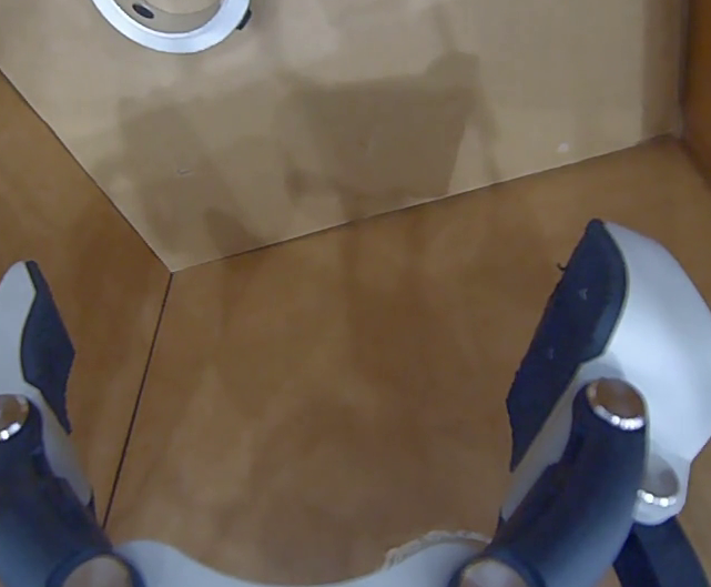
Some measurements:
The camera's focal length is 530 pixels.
Along the camera's viewing axis, the spot at pixel (70, 253) is 0.185 m out.
In this image, the depth of the spot at pixel (211, 311) is roughly 0.221 m.
Ranking the spot at pixel (616, 413) and the spot at pixel (251, 484) by depth, the farther comes out as the spot at pixel (251, 484).
distance from the spot at pixel (251, 484) to the spot at pixel (632, 132) is roughly 0.181 m
